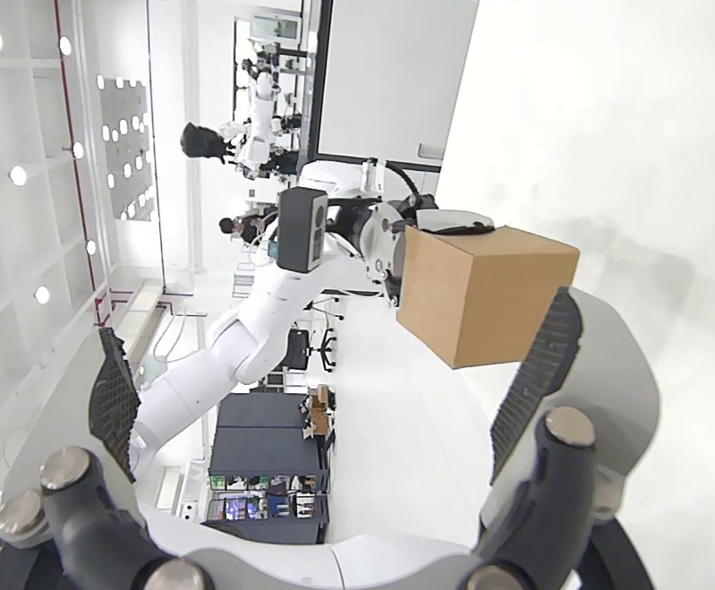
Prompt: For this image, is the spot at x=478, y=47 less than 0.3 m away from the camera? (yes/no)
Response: No.

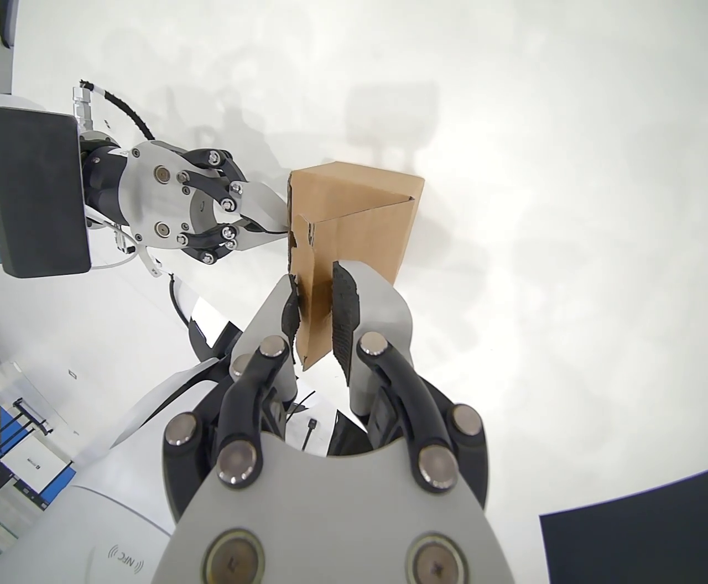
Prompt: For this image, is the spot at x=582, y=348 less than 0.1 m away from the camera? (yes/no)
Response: No.

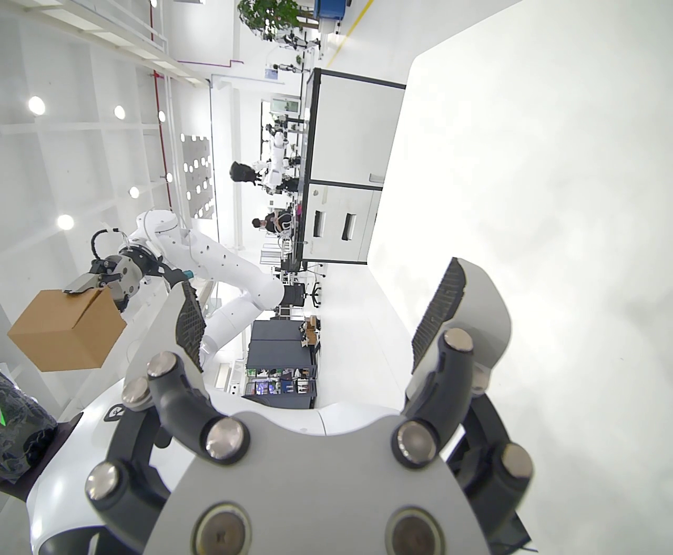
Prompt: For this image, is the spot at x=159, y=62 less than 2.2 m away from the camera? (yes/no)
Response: No.

